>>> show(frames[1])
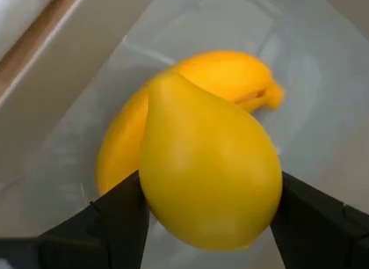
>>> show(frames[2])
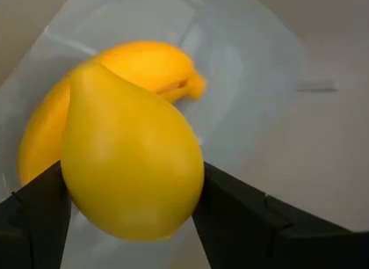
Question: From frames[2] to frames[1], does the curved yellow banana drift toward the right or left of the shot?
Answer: right

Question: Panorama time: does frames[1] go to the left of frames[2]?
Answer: yes

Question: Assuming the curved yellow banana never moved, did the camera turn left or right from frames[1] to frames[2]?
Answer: right

